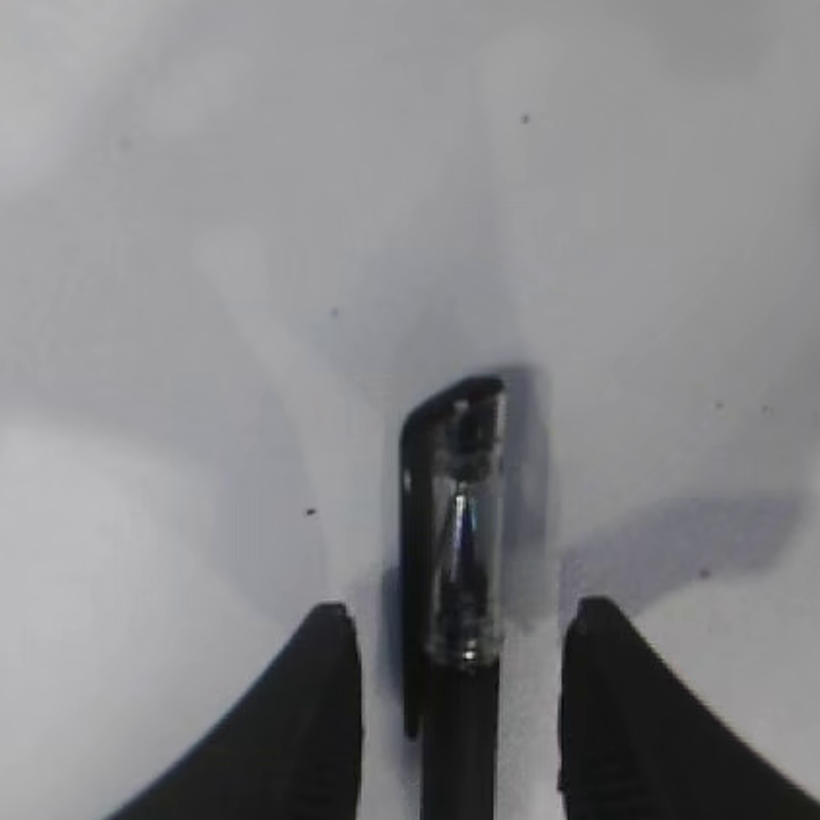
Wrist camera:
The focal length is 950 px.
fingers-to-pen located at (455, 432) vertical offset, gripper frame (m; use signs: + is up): +0.025
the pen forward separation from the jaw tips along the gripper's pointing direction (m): 0.006
